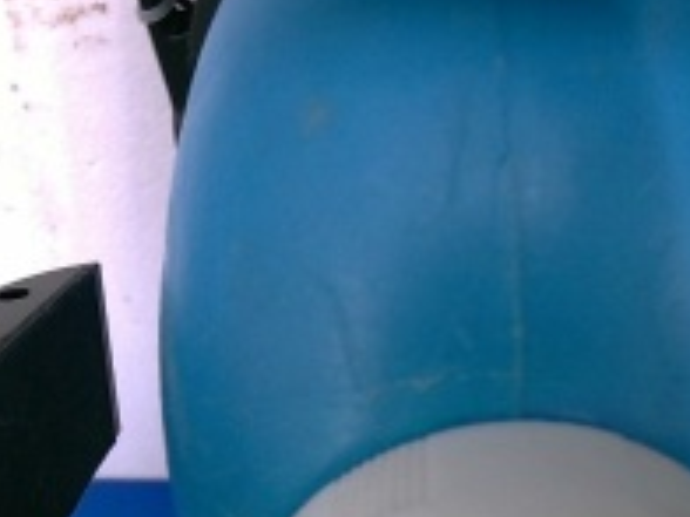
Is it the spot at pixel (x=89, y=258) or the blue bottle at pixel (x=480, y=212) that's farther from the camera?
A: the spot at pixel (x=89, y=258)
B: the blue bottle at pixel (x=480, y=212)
A
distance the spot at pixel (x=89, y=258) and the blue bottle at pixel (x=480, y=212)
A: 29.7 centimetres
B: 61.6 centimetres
A
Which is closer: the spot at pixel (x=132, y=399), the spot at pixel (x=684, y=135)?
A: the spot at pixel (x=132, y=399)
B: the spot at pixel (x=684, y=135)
B
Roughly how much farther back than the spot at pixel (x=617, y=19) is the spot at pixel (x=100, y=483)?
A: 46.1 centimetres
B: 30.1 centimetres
B
